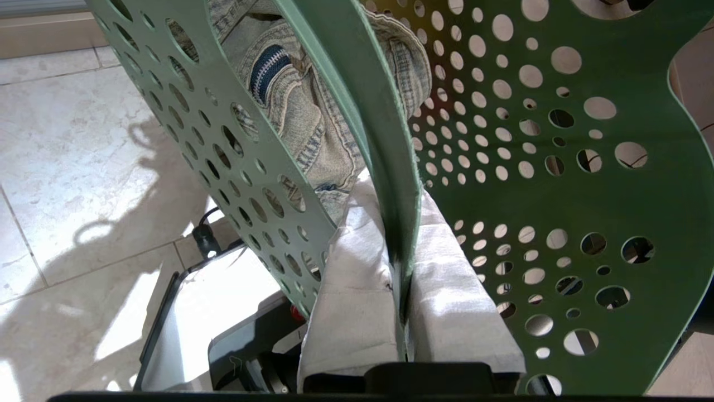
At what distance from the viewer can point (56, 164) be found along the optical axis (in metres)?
0.626

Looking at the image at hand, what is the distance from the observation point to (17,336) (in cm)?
59.3

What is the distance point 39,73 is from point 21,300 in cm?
38.6

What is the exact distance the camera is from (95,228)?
0.647m

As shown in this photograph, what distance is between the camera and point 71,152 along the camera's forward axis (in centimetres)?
63.6

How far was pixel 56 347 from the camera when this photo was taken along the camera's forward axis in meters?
0.614

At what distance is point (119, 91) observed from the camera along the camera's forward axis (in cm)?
67.0

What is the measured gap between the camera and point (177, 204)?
70.7cm

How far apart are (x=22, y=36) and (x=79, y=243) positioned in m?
0.333

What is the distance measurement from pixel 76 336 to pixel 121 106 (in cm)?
41.9

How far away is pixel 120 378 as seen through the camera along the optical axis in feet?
2.130

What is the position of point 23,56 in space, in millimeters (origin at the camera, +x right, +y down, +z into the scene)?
(-533, -239, 577)

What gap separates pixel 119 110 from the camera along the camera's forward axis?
67.0cm

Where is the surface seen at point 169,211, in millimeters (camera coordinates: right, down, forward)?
(-363, 11, 700)

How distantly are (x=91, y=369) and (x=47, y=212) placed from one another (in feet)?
0.934

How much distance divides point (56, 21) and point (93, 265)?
15.68 inches

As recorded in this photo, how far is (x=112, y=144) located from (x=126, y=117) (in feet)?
0.184

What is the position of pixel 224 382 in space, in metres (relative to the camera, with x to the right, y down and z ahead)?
(-0.182, 0.242, 0.496)
